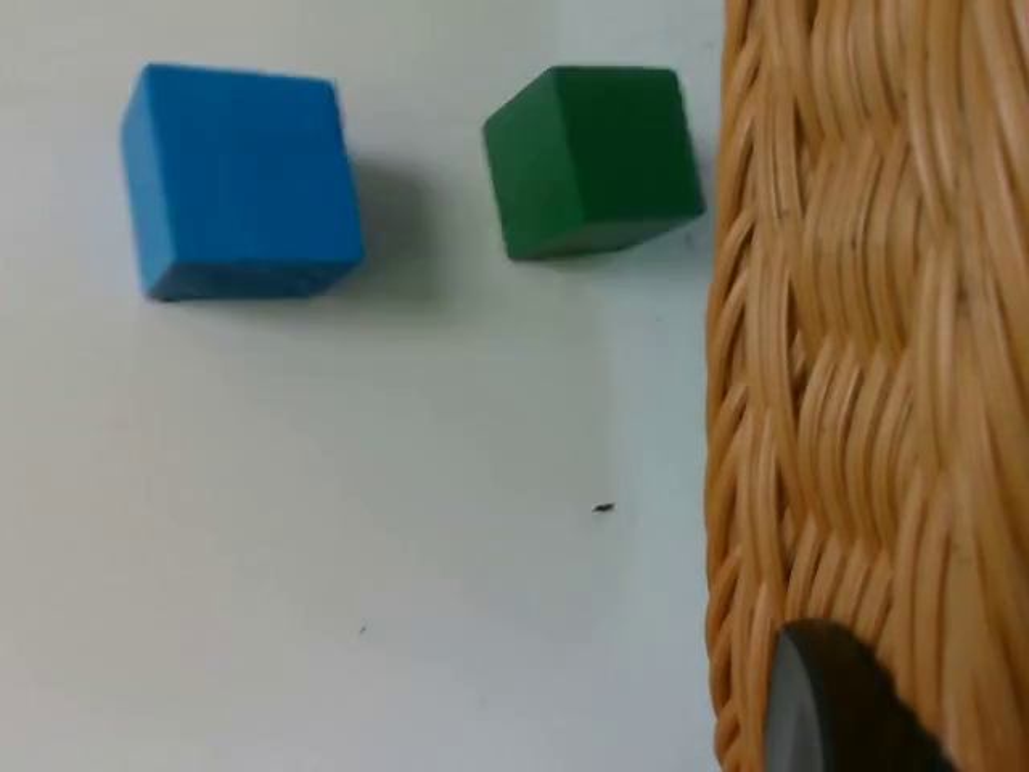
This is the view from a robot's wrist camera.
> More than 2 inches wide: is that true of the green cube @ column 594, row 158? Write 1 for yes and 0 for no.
1
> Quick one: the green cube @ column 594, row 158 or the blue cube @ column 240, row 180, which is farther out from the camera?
The green cube
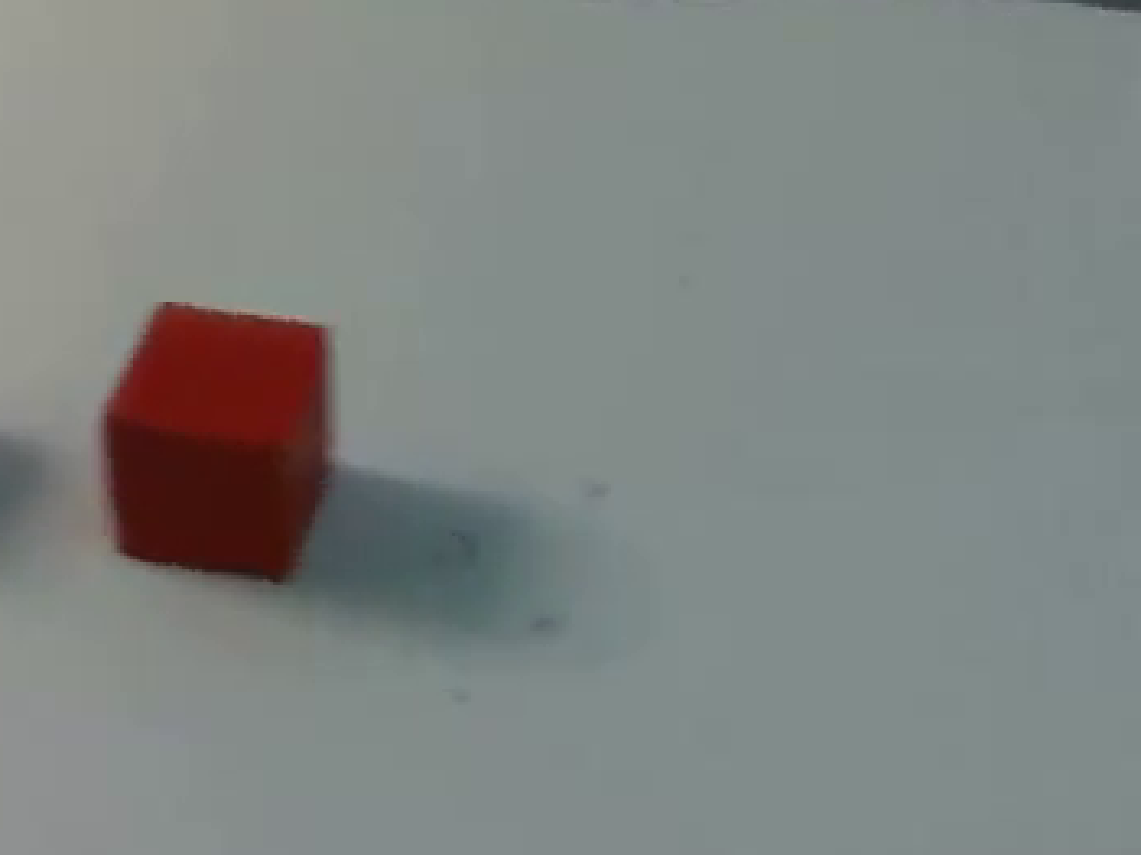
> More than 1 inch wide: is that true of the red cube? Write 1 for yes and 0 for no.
1
